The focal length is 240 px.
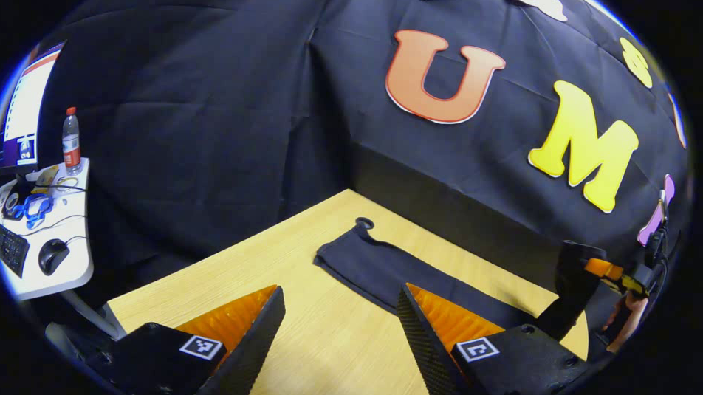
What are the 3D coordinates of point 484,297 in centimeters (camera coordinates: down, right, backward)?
(26.2, 30.7, -44.0)

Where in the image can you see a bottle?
(70, 141)

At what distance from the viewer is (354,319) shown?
1.067 feet

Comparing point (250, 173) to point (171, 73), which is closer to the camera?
point (171, 73)

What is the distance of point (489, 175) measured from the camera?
1.670ft

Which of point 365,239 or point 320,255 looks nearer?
point 320,255

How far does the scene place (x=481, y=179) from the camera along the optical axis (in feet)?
1.716

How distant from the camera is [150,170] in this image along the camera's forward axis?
0.513 m

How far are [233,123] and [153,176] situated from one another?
317mm

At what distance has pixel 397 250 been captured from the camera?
510 mm

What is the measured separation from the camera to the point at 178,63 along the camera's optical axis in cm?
40.3

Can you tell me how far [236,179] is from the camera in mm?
694

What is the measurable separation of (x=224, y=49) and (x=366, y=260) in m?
0.717

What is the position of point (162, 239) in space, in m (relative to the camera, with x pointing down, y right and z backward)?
(0.175, -0.686, -0.646)

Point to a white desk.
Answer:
(66, 270)

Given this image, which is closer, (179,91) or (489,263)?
(179,91)

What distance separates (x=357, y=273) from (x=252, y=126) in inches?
21.83

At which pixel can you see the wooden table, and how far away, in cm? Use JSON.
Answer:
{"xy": [247, 274], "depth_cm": 33.9}

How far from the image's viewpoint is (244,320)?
95 millimetres

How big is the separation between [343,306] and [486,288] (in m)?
0.392
